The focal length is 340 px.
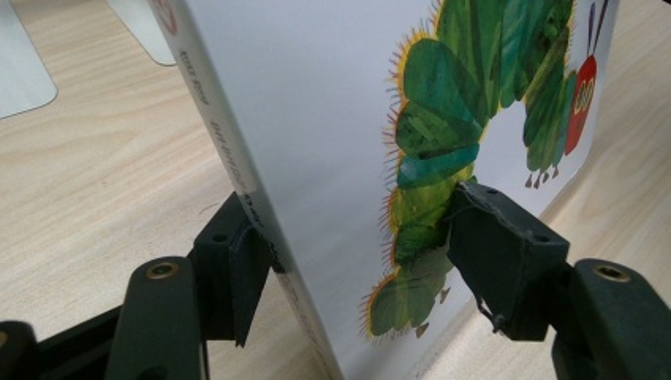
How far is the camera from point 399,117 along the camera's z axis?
7.2 cm

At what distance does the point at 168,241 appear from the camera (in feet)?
0.47

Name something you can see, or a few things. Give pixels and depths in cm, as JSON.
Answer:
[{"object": "book", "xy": [317, 119], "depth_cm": 5.9}]

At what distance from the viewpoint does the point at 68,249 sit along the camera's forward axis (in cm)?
13.5

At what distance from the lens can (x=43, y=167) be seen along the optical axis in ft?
0.50

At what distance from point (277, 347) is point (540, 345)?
0.11 m

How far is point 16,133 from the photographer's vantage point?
16.1 cm

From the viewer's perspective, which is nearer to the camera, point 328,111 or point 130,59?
point 328,111

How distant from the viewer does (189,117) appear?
0.18 metres

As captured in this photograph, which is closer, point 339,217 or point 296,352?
point 339,217

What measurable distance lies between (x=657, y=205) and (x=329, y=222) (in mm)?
221

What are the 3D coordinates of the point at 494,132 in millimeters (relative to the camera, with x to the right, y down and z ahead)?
(45, -17, 98)

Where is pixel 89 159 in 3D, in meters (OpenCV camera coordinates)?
(-0.115, -0.015, 0.159)

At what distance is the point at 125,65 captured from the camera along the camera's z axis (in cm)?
19.6

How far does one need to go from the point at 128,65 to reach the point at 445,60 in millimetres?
191

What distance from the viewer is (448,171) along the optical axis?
8.8cm

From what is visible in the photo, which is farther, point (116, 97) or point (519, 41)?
point (116, 97)

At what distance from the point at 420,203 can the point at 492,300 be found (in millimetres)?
27
